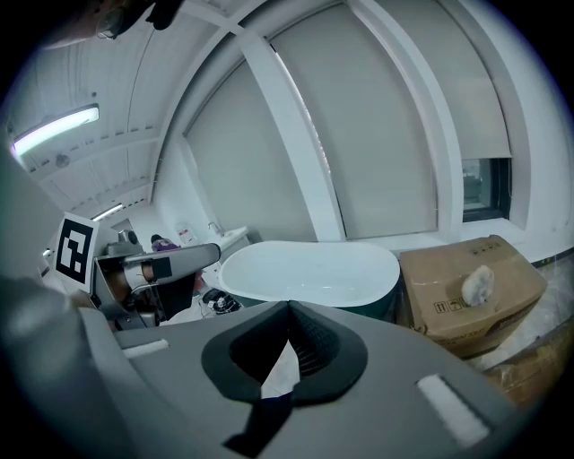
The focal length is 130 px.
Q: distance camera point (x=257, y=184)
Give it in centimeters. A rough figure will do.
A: 143
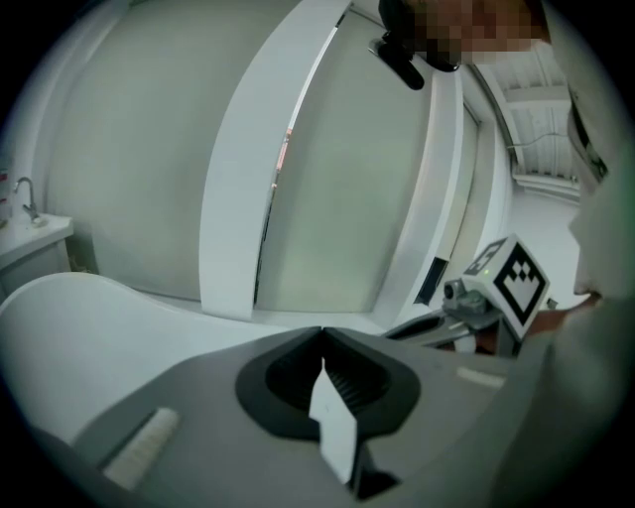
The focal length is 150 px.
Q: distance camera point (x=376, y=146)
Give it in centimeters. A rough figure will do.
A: 66
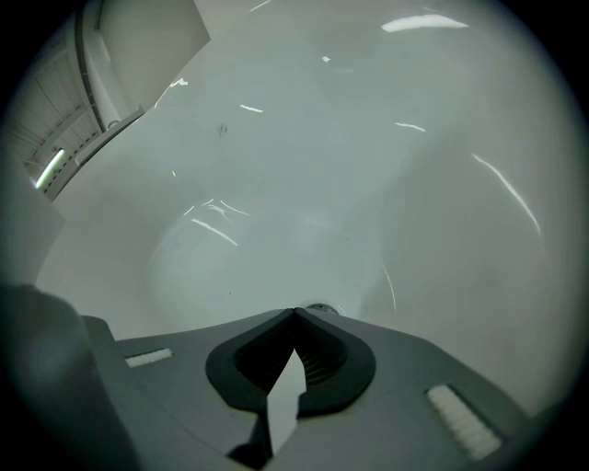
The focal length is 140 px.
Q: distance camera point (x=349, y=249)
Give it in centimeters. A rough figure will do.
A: 24
